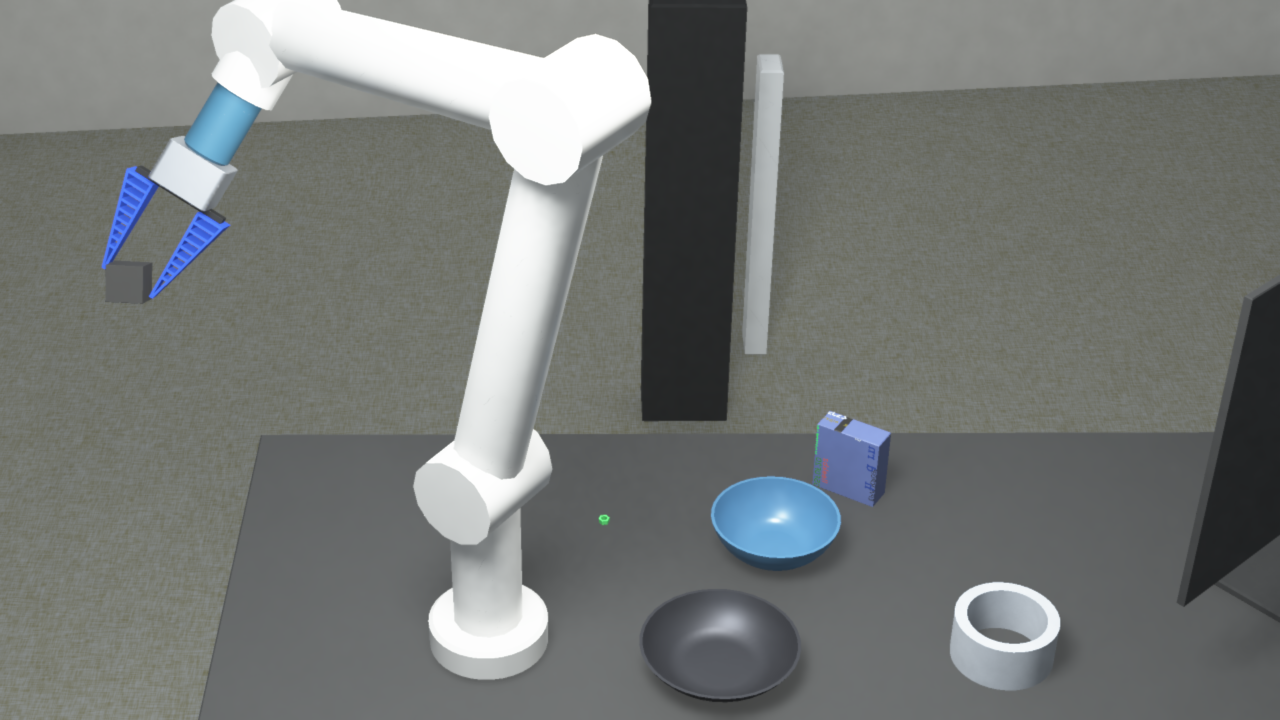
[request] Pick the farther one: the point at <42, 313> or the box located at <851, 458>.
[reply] the point at <42, 313>
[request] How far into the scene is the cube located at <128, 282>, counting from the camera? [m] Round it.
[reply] 1.9 m
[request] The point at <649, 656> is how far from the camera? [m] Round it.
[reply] 1.9 m
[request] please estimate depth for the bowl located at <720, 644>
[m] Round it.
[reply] 1.9 m
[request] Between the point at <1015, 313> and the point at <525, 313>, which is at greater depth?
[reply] the point at <1015, 313>
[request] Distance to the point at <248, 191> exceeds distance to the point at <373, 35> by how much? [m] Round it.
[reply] 2.5 m
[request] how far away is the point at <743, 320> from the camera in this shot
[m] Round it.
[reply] 3.7 m
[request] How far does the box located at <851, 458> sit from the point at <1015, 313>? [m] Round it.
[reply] 1.9 m
